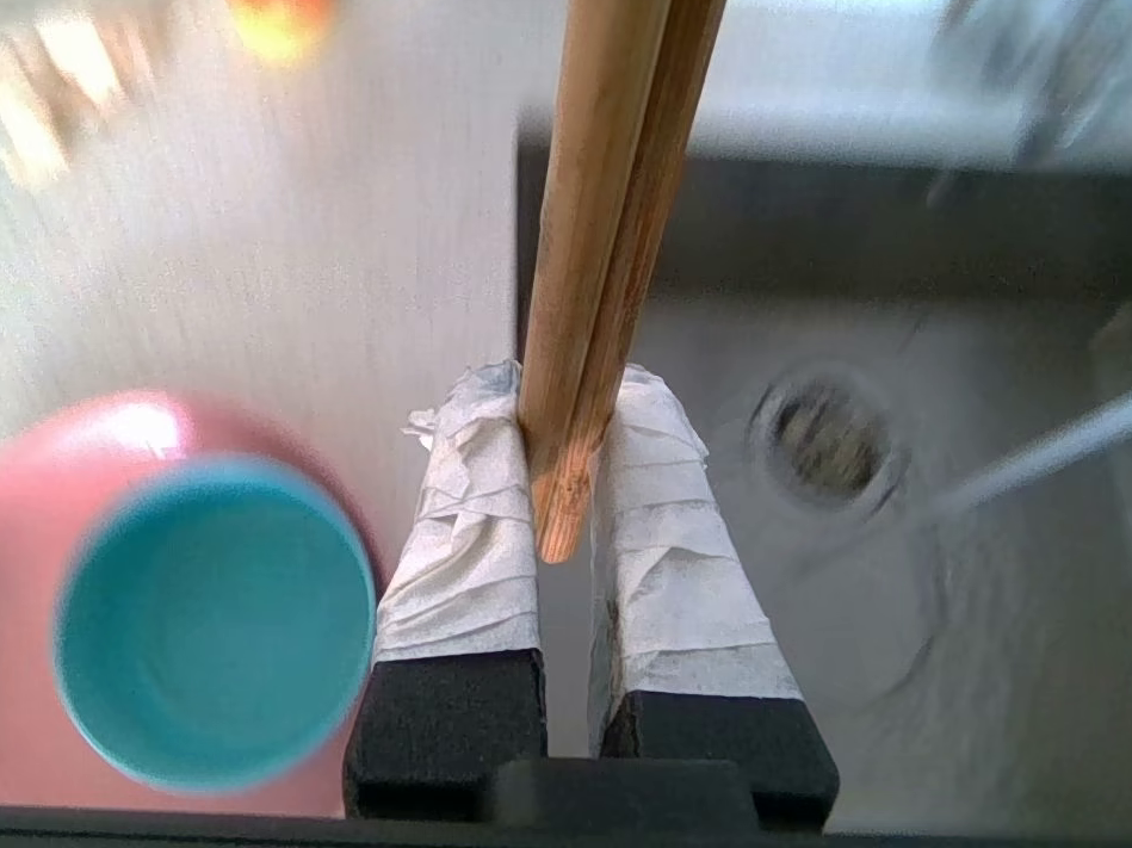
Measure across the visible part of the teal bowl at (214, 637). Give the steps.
Real span ≈ 12.3 cm
Opposite edges: (214, 458), (214, 790)
Span in pixels = 790 - 458 = 332 px
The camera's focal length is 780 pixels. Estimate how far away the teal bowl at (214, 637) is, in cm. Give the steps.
Distance from the camera = focal length * real span / span in pixels = 780 * 12.3 / 332 = 28.9 cm
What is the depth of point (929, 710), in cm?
55.4
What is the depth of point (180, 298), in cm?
35.5
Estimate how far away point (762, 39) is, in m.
0.42
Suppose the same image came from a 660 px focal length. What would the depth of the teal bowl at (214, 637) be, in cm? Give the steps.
Distance from the camera = focal length * real span / span in pixels = 660 * 12.3 / 332 = 24.5 cm
